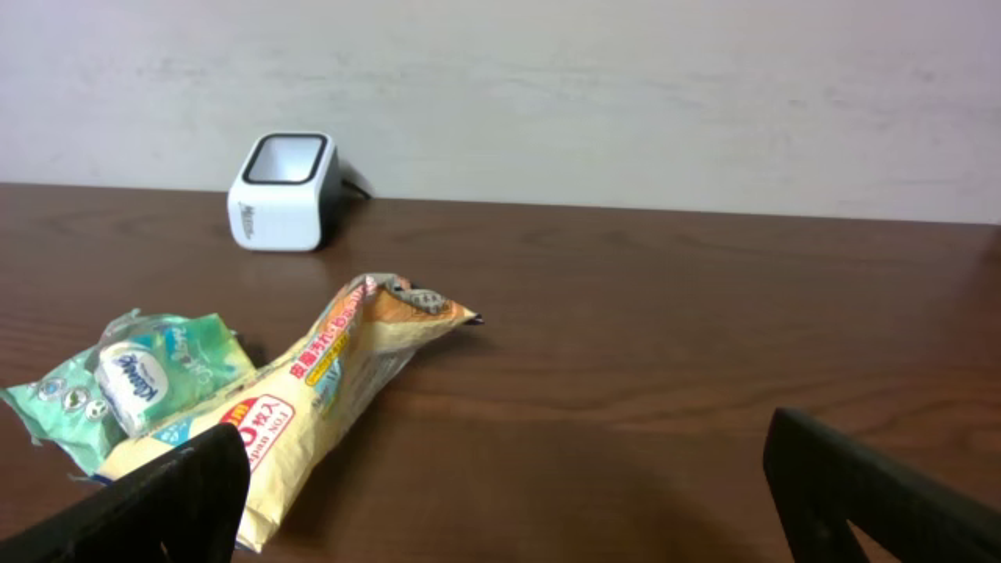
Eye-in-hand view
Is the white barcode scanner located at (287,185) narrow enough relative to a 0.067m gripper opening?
no
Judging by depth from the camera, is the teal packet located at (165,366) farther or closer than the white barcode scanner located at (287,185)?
closer
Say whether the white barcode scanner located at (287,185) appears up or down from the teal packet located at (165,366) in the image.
up
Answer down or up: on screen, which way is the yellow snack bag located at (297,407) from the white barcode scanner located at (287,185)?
down
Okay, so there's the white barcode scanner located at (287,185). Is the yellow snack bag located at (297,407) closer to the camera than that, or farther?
closer
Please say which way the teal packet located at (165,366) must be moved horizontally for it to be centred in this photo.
right
